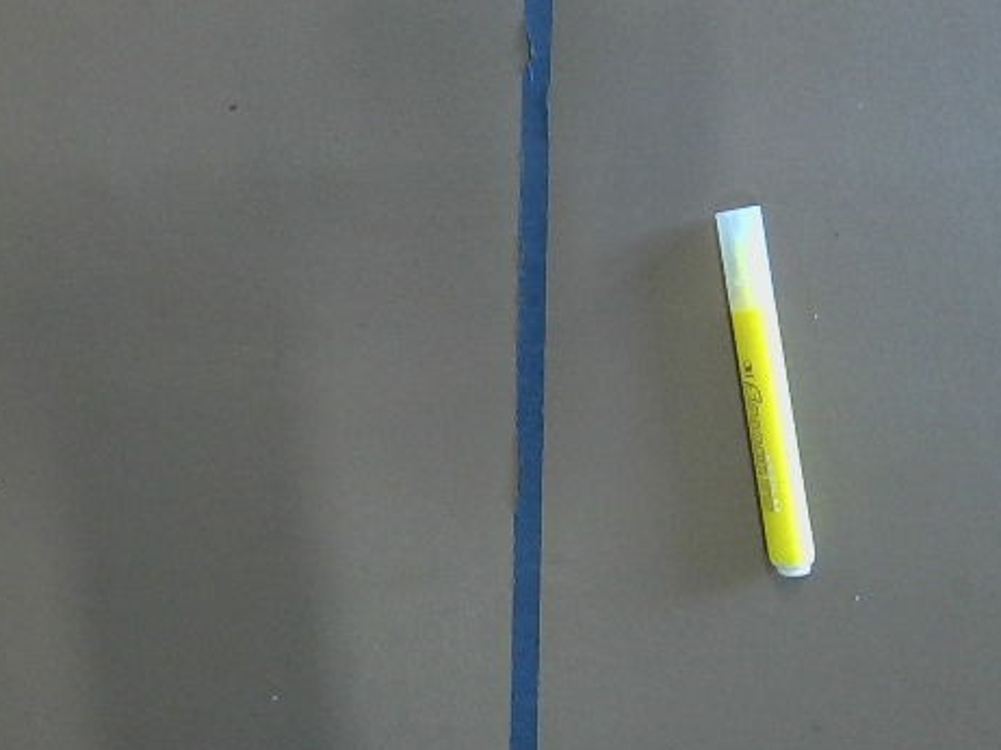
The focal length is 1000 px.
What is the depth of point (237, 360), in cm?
36.8
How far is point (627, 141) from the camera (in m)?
0.360
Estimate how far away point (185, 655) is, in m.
0.375
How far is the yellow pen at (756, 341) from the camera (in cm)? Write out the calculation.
Actual size: about 13.4 cm
Endpoints: (736, 208), (794, 577)
Size in the image = sqrt((794 - 736)^2 + (577 - 208)^2) = 374 px
Distance from the camera = focal length * actual size / size in the image = 1000 * 13.4 / 374 = 35.8 cm
